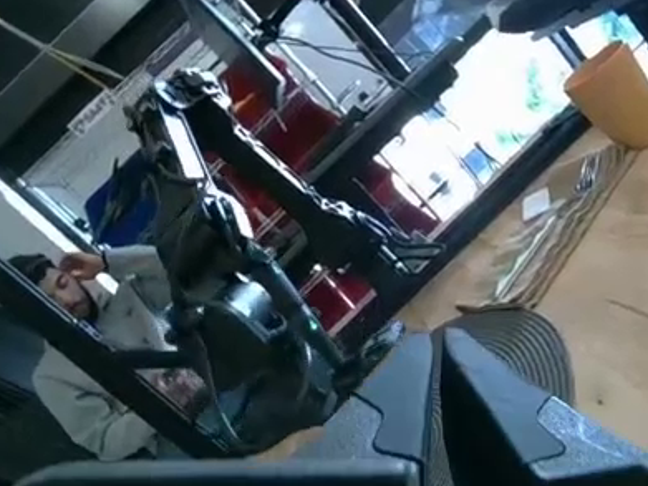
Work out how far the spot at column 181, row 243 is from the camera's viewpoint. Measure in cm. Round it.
46
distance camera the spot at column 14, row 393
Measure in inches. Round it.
104
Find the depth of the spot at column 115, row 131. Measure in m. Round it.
2.90
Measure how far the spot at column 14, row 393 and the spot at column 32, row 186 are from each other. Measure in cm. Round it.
140
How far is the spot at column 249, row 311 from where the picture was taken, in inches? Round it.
16
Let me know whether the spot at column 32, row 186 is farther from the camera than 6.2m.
nope
